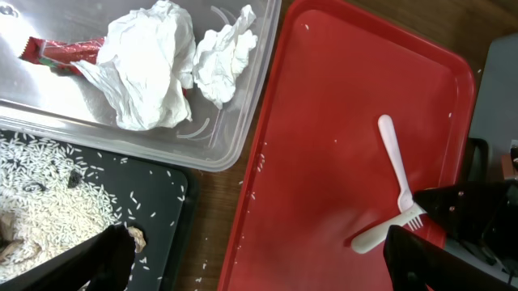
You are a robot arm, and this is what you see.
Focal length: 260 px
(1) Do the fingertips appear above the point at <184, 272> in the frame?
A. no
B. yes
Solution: B
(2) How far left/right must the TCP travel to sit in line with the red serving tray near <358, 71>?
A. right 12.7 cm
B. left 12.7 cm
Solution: A
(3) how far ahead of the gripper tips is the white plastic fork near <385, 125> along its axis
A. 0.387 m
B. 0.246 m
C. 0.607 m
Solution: B
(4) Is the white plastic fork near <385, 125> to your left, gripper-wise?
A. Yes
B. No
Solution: B
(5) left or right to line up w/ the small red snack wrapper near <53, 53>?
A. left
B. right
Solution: A
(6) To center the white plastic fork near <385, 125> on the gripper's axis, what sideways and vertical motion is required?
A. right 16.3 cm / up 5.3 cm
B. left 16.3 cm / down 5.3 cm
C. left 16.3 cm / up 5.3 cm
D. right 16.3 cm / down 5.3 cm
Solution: D
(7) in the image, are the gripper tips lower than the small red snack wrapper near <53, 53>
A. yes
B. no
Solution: A
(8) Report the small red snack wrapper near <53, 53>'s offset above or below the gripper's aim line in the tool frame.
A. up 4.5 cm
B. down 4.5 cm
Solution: A
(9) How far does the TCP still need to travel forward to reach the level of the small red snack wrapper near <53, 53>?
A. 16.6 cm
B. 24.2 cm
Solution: A
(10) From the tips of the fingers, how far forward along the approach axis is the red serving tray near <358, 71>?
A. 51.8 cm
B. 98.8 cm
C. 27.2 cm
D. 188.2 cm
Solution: C
